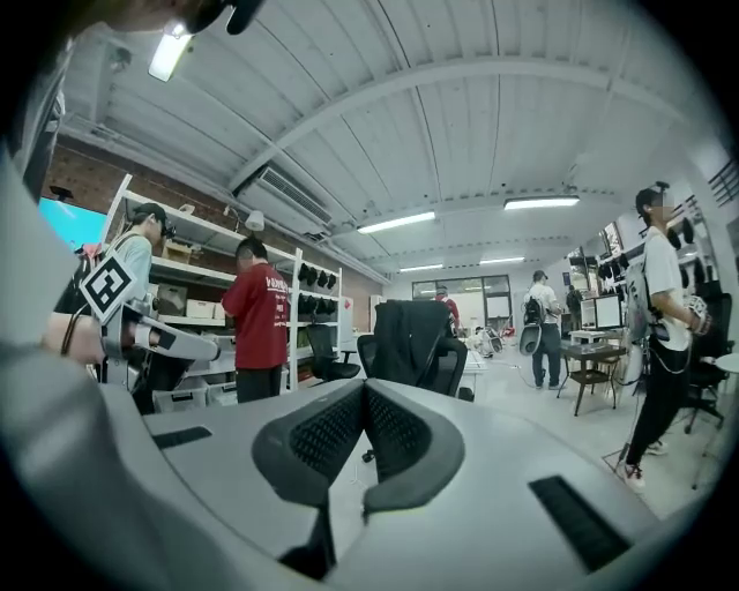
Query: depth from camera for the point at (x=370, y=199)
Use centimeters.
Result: around 257 cm
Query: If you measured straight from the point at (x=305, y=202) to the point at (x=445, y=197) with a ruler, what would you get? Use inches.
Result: around 84 in
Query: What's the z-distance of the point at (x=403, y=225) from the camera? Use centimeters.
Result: around 342 cm
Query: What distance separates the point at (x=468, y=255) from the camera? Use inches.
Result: around 167 in
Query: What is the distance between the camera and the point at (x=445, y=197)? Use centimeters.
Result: around 247 cm
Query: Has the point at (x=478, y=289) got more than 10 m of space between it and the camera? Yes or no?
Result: no
